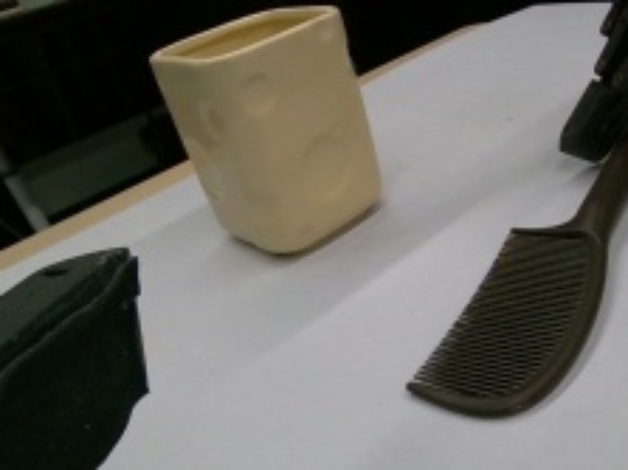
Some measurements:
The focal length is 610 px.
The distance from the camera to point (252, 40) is 0.344m.
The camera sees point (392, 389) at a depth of 0.228m.
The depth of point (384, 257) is 0.312m.
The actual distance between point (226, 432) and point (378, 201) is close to 0.178m.
